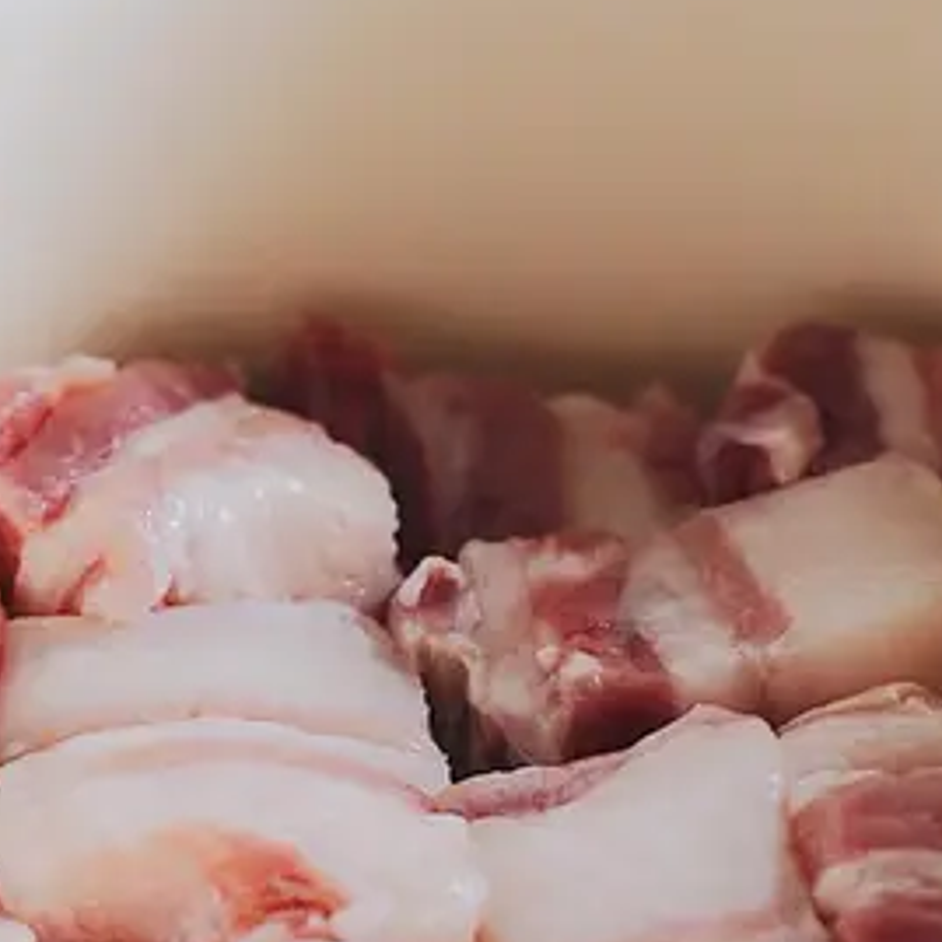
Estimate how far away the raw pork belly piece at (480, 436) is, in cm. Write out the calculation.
Endpoints: (261, 389), (696, 476)
True size: about 4.9 cm
Size in pixels = sqrt((696 - 261)^2 + (476 - 389)^2) = 444 px
Focal length: about 7310 px
Depth = focal length * true size / size in pixels = 7310 * 4.9 / 444 = 80.7 cm
